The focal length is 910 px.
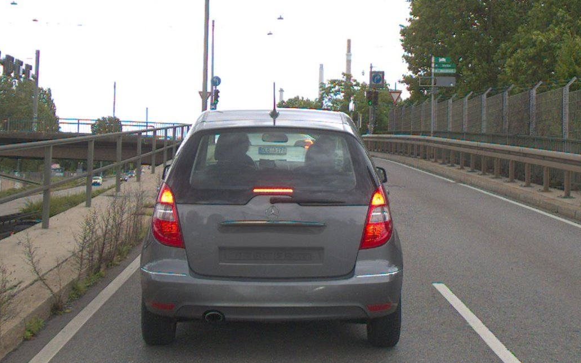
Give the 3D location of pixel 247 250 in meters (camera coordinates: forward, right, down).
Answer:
(5.79, -0.27, 0.42)

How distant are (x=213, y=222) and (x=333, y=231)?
2.47ft

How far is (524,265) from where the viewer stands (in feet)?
32.4

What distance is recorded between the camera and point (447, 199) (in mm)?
17279

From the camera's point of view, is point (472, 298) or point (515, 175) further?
point (515, 175)

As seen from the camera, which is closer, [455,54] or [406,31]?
[455,54]

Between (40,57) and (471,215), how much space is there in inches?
2771

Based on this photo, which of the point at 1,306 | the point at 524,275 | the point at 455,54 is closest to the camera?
the point at 1,306

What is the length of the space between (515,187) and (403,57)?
25.0 m

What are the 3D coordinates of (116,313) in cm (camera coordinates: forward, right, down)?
(708, -134, 97)

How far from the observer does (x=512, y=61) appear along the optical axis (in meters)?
31.4

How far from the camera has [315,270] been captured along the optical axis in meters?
5.73

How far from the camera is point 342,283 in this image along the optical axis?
5.67m

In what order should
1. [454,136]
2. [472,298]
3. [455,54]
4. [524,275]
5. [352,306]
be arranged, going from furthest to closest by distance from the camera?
[455,54], [454,136], [524,275], [472,298], [352,306]

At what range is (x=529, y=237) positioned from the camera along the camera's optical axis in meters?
12.0

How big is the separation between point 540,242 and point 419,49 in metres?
30.3

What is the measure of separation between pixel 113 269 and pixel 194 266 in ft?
12.0

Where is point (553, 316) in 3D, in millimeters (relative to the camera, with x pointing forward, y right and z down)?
(7337, 2116, 1032)

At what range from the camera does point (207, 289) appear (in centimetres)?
570

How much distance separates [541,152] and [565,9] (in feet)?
51.6

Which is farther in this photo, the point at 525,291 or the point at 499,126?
the point at 499,126

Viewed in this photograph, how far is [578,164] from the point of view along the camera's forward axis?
16080 mm

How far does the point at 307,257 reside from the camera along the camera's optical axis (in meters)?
5.74
